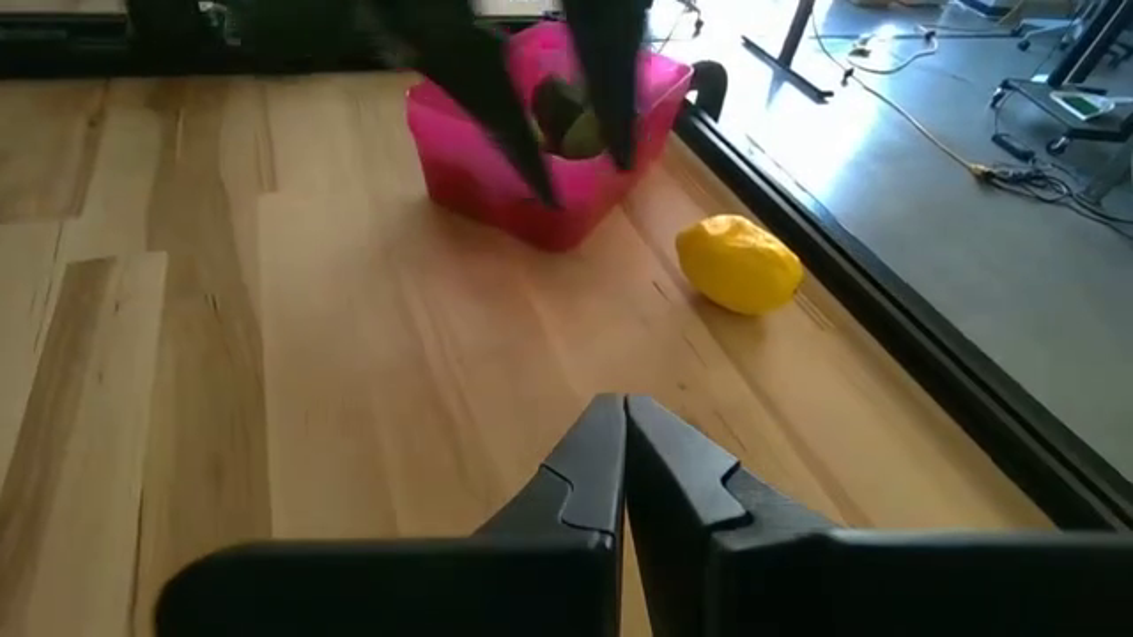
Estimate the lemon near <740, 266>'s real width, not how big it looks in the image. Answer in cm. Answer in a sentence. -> I'd put it at 4.5 cm.
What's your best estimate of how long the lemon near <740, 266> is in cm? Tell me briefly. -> close to 6.8 cm
